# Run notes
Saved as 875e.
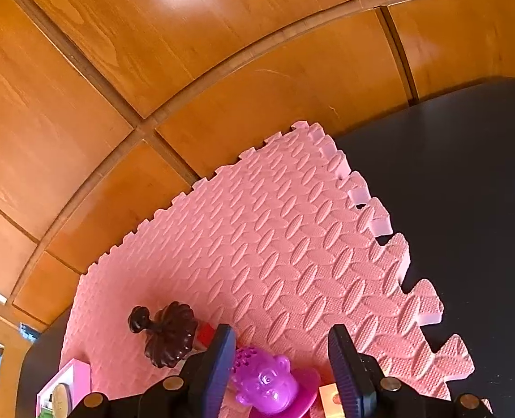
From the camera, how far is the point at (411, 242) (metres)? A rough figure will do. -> 0.20 metres.
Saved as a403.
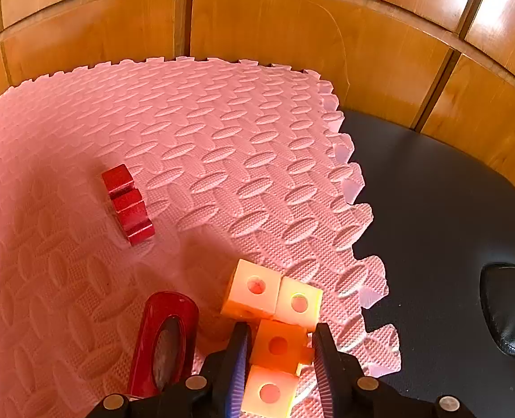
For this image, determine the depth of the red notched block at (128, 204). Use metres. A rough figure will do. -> 0.13 metres.
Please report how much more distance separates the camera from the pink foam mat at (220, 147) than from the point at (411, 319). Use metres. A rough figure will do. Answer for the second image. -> 0.06 metres.
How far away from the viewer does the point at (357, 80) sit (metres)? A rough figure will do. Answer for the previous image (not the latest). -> 0.37 metres.
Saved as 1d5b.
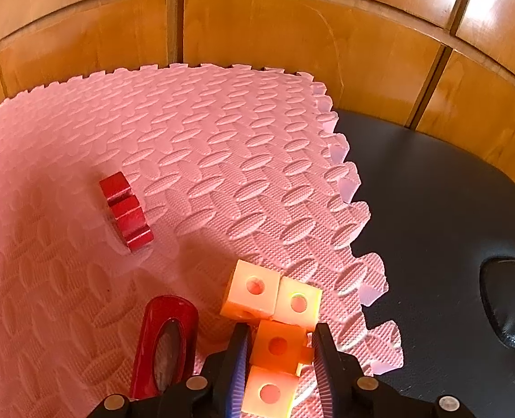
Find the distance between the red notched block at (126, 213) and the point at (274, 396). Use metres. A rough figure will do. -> 0.11 metres.
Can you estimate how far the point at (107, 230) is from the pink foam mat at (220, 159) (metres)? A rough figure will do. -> 0.10 metres.
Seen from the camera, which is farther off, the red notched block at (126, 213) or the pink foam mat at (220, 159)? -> The pink foam mat.
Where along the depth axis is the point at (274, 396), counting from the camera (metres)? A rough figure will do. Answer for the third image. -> 0.09 metres.
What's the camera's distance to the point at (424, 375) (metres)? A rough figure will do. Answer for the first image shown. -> 0.12 metres.
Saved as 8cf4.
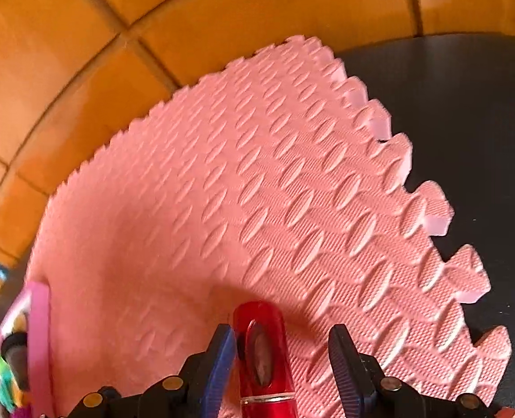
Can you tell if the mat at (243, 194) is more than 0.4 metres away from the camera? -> Nope.
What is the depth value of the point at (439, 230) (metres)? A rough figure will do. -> 0.13 metres.
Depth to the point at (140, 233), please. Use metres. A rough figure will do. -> 0.24 metres.
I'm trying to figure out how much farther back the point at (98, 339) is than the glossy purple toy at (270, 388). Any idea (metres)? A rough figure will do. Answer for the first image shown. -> 0.21 metres.
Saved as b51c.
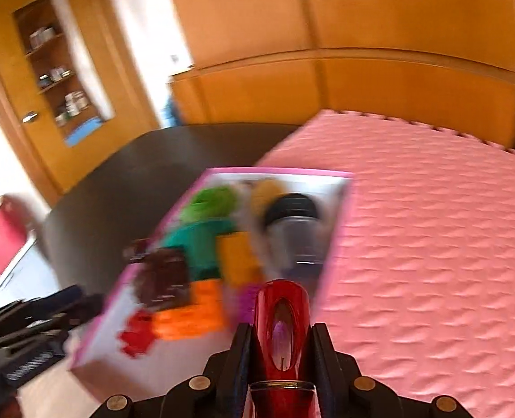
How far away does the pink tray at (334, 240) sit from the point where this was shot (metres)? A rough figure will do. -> 0.22 metres.
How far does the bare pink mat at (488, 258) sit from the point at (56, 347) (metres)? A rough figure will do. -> 0.36 metres.
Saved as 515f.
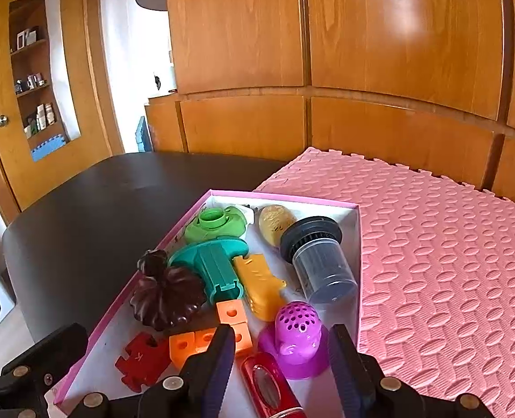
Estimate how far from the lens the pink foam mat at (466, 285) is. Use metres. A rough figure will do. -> 0.22 metres.
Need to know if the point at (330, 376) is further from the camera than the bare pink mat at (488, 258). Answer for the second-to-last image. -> Nope.
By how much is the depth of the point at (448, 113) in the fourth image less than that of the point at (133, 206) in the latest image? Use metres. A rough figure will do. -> 0.31 metres.
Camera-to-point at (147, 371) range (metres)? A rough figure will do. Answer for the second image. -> 0.09 metres.
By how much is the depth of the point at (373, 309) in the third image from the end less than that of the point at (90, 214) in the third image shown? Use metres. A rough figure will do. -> 0.05 metres.
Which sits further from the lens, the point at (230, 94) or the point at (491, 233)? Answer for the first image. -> The point at (230, 94).
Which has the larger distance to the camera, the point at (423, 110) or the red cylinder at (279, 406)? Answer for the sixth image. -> The point at (423, 110).
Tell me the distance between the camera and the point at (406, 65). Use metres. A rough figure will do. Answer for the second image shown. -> 0.33 metres.
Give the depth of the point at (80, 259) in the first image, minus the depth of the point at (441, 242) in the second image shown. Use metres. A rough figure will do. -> 0.31 metres.
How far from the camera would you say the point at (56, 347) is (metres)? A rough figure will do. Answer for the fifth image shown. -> 0.13 metres.
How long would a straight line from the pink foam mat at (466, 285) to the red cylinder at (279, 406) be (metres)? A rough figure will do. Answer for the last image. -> 0.23 metres.
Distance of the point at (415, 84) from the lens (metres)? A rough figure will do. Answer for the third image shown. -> 0.36 metres.
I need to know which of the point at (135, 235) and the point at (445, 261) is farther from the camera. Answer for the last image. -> The point at (135, 235).
